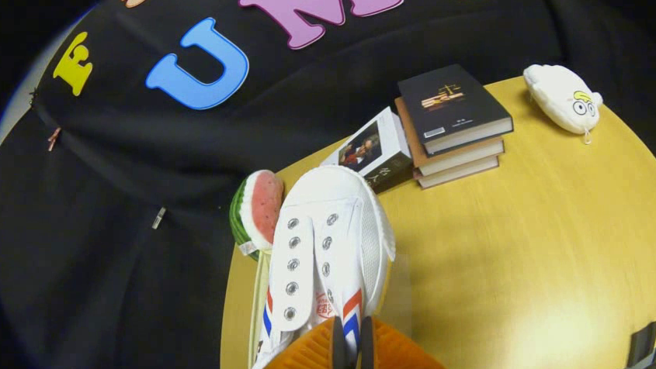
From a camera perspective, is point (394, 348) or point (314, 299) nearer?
point (394, 348)

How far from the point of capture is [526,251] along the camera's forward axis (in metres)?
0.293

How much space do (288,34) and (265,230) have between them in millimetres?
640

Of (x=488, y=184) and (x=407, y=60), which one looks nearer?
(x=488, y=184)

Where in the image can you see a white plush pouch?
(563, 98)

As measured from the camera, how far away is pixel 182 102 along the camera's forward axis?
744 mm

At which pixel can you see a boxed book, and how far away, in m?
[374,150], 0.509 m

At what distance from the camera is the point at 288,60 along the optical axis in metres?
0.680

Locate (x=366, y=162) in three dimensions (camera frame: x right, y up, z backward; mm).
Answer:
(76, 52, -511)

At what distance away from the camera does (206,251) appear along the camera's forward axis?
113.4cm

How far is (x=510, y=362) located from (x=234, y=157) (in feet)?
3.424

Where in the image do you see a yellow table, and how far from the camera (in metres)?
(551, 257), 0.259 metres

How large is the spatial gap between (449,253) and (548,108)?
0.406 meters

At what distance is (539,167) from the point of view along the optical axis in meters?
0.364

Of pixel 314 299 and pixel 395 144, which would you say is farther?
pixel 395 144

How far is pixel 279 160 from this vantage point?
37.69 inches

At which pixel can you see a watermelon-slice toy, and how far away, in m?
[258, 209], 0.656 m

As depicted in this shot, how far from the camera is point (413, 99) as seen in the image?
20.24 inches

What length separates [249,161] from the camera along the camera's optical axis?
3.142 feet

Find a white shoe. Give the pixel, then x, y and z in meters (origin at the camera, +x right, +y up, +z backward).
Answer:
(330,242), at (0.001, -0.039, -0.148)

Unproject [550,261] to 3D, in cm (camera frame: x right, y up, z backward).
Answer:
(33.2, -11.9, -25.7)

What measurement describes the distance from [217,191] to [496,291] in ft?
3.609
